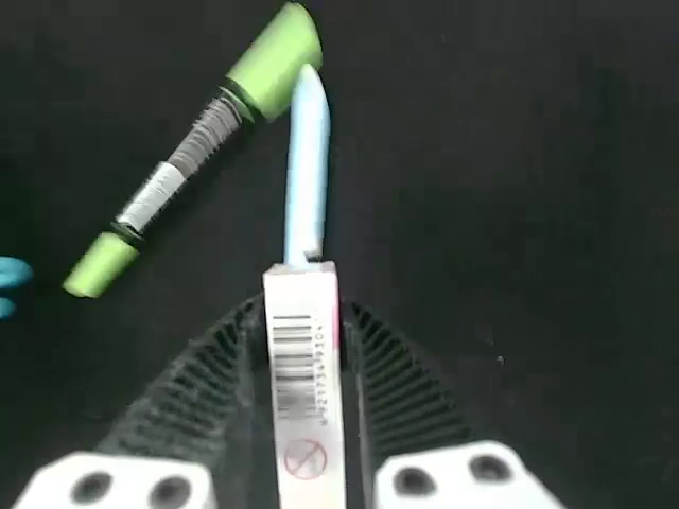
**How far away from the viewer does the white eraser at x=302, y=371 sit? Answer in inches. Just the number.**
4.9

**Can you tell if the green marker at x=196, y=159 is more than 20 inches away from the camera? Answer yes or no.**
No

**how far away is the blue pen at x=308, y=159 from the camera in this shot
Answer in inches. Just the number.**
7.7

**From the camera, how far is point x=423, y=100? Answer in inches. Just the number.**
8.1

